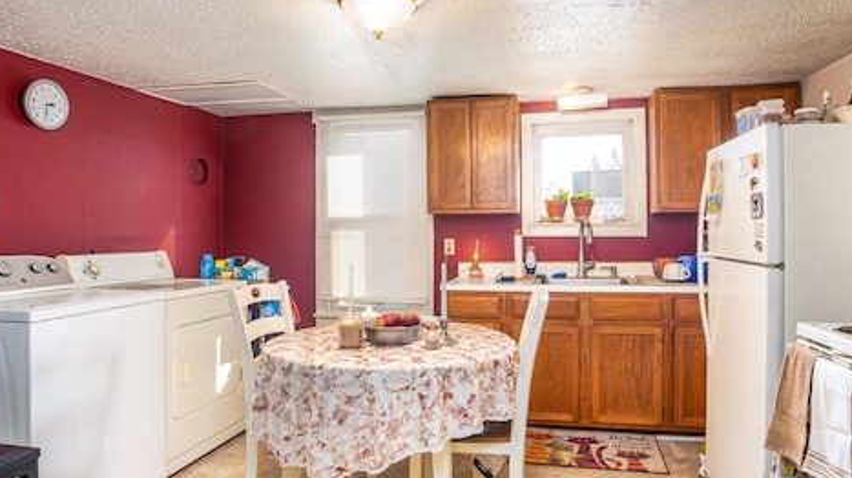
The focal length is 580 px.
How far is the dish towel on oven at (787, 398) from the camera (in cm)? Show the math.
Opposite edges: (807, 346), (782, 457)
Physical size ~ 35.2 cm
Size in the image = sqrt((807 - 782)**2 + (457 - 346)**2) = 114 px
Distance from the camera = focal length * physical size / size in the image = 580 * 35.2 / 114 = 179.1 cm
